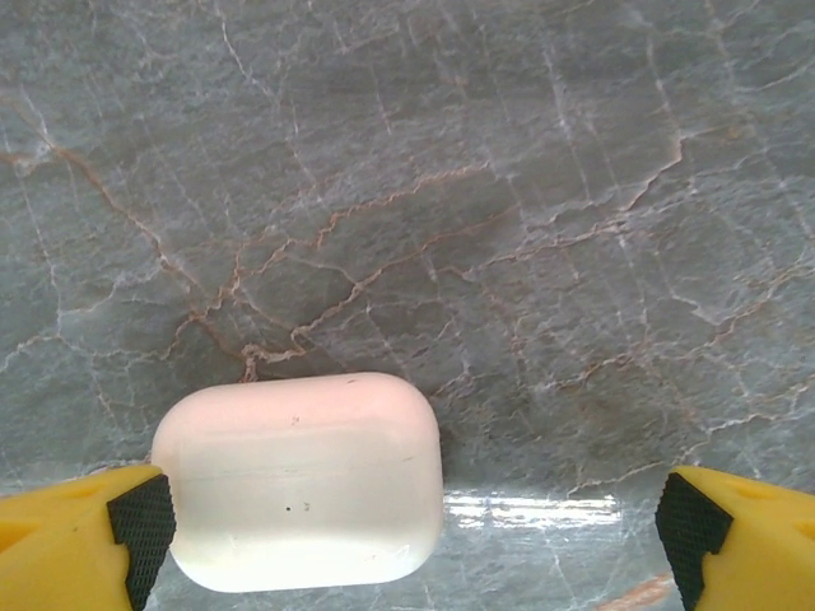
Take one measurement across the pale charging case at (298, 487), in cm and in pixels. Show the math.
Actual span ≈ 4.3 cm
Edges: (289, 381), (307, 587)
Apparent span = √((307 - 289)² + (587 - 381)²) = 207 px
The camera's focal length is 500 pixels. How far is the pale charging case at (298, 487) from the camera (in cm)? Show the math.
Depth = focal length · actual span / apparent span = 500 · 4.3 / 207 = 10.4 cm
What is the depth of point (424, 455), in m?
0.100
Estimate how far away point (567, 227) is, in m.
0.109
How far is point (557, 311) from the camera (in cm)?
11.1
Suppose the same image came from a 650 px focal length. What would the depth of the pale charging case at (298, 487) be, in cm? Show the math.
Depth = focal length · actual span / apparent span = 650 · 4.3 / 207 = 13.5 cm
